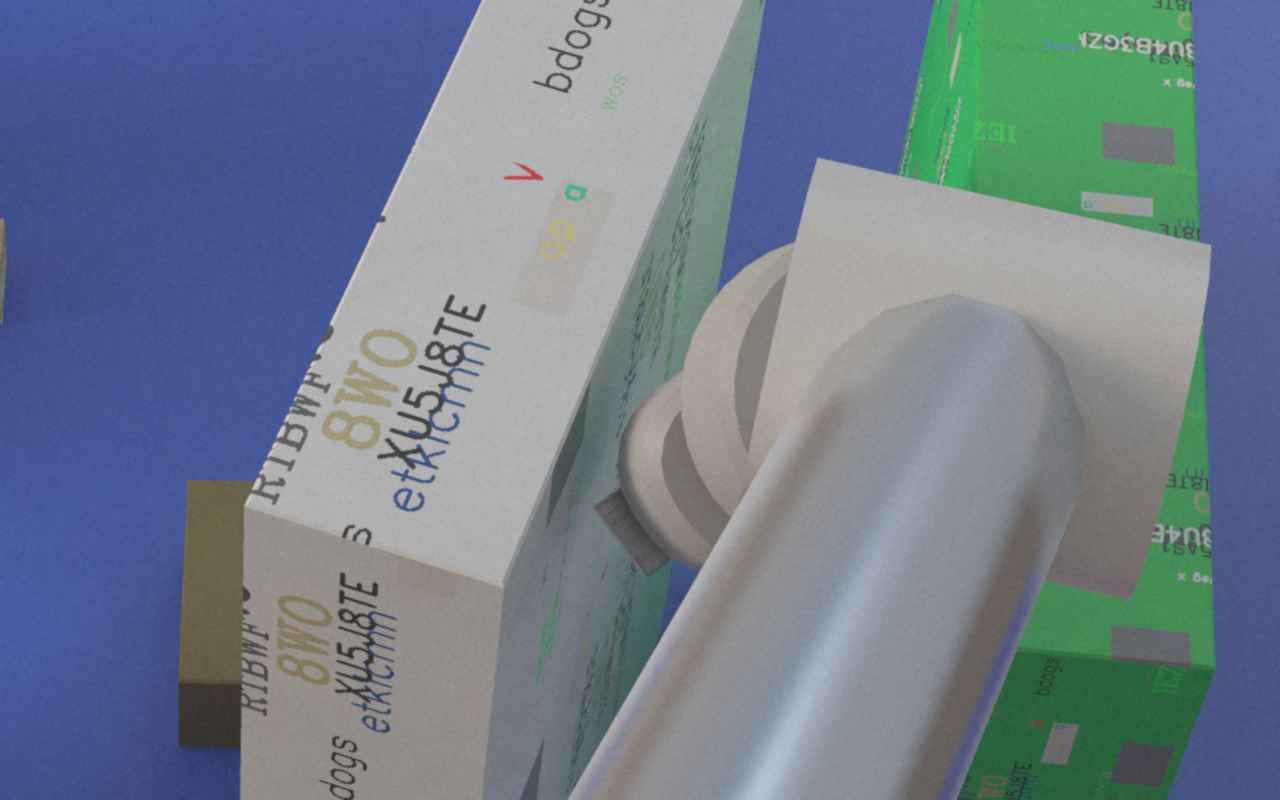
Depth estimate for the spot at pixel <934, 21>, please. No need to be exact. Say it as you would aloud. one hundred twenty centimetres
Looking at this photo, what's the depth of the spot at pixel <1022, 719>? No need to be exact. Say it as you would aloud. ninety-nine centimetres
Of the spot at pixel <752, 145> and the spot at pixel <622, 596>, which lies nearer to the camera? the spot at pixel <622, 596>
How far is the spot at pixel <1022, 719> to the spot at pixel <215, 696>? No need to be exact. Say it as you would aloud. twenty-six centimetres
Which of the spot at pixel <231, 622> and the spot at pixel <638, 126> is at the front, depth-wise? the spot at pixel <638, 126>
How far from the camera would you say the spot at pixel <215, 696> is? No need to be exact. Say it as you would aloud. one hundred thirteen centimetres
